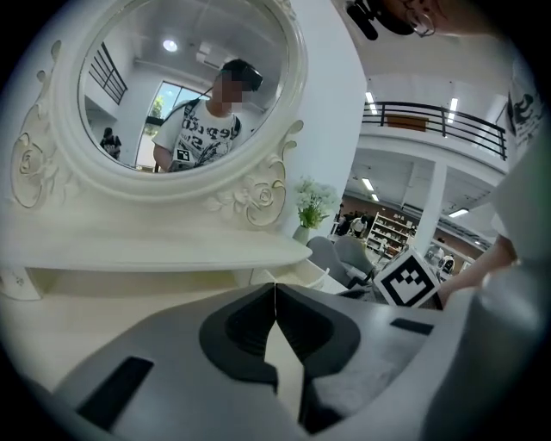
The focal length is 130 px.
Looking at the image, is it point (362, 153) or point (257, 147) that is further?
point (362, 153)

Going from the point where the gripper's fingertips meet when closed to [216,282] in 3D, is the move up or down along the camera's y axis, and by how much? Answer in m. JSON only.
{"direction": "down", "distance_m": 0.075}

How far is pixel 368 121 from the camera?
2.129 metres

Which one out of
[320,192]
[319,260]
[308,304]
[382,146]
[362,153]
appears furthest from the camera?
[362,153]

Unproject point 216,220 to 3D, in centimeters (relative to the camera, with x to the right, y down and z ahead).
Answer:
(-13.0, 0.1, 27.2)

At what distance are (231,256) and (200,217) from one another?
0.352ft

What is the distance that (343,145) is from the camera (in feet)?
1.899

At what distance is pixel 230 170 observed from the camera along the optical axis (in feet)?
0.781

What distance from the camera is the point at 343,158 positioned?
0.638m

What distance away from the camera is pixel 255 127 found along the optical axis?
257mm

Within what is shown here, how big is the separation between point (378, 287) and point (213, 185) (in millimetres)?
304

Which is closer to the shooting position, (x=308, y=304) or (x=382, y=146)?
(x=308, y=304)

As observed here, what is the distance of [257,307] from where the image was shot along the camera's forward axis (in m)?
0.079

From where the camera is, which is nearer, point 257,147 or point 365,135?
point 257,147

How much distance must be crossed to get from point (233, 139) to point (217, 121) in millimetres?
53

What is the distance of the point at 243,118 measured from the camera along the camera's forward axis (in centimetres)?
24.7

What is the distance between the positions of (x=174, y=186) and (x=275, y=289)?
225mm

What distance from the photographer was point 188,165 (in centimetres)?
21.1

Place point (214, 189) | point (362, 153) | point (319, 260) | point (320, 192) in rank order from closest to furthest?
point (214, 189) < point (320, 192) < point (319, 260) < point (362, 153)

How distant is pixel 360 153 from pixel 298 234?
314.6 cm

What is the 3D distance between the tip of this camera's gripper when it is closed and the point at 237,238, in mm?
196

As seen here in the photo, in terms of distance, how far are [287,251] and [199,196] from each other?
224 mm

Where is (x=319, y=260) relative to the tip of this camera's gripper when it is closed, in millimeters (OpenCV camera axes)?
(239, 172, 580)

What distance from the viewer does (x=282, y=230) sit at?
0.420 metres

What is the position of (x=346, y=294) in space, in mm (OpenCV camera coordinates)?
(127, 132, 198)

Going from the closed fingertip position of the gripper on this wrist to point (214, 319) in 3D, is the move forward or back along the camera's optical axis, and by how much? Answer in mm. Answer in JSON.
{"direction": "back", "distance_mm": 56}

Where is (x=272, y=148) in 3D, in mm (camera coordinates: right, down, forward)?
(-7, -167, 280)
